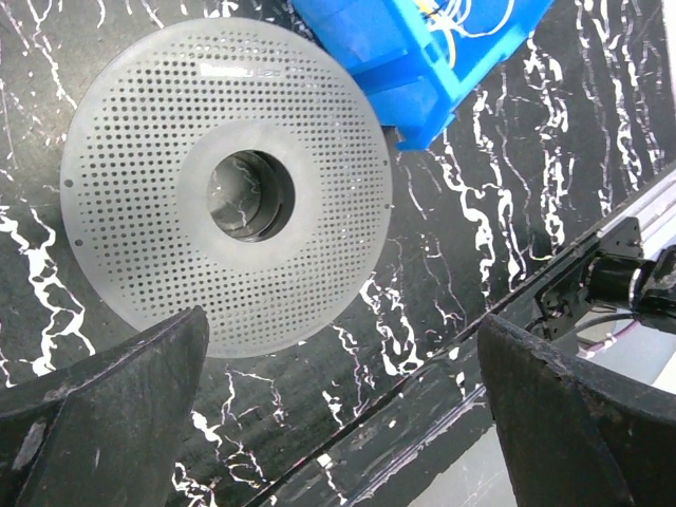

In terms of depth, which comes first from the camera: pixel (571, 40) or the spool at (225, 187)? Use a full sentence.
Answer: Comparing pixel (571, 40) with the spool at (225, 187), the nearer to the camera is the spool at (225, 187).
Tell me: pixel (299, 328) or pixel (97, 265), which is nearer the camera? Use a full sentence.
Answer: Of pixel (97, 265) and pixel (299, 328), the one nearer the lens is pixel (97, 265).
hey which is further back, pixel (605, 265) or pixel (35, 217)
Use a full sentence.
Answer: From the camera's viewpoint, the farther of pixel (605, 265) and pixel (35, 217) is pixel (605, 265).
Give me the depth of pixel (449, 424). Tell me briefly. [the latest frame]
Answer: The camera is separated from pixel (449, 424) by 0.473 m.
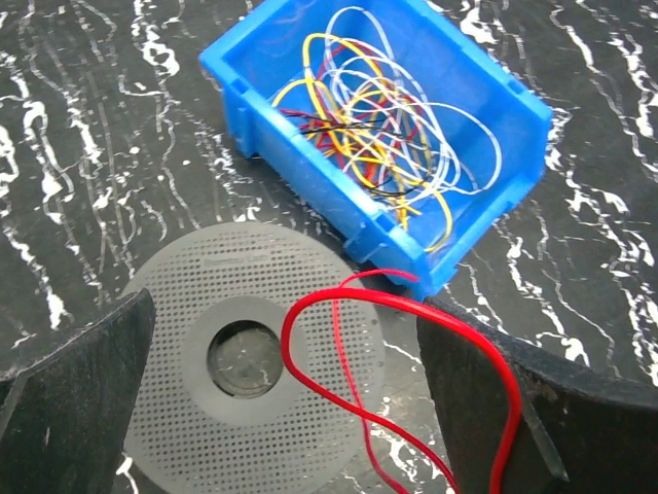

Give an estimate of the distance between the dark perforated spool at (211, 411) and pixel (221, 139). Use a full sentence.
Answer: The distance from the dark perforated spool at (211, 411) to pixel (221, 139) is 0.239 m.
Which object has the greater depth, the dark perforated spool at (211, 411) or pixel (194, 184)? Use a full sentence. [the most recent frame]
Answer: Of the dark perforated spool at (211, 411) and pixel (194, 184), the one sitting further away is pixel (194, 184).
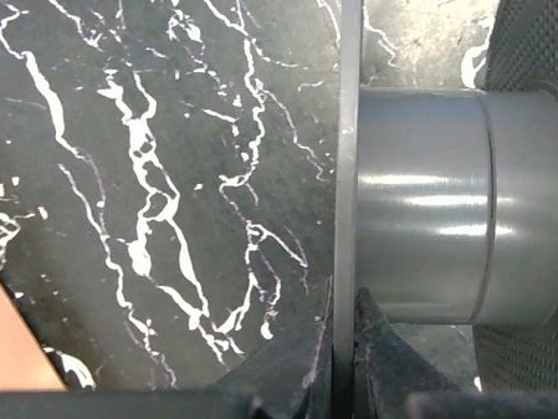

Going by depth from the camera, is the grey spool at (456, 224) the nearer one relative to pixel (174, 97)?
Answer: yes
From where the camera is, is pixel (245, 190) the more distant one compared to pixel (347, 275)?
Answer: yes
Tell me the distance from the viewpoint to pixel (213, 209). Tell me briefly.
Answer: Measured from the camera, pixel (213, 209) is 0.312 m away.
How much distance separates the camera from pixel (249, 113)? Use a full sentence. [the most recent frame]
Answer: The estimated depth of pixel (249, 113) from the camera is 0.297 m.
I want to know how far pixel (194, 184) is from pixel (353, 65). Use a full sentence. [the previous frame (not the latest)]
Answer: Measured in 3D, the distance from pixel (194, 184) to pixel (353, 65) is 0.176 m.
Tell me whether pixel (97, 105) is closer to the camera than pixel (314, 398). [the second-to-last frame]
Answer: no
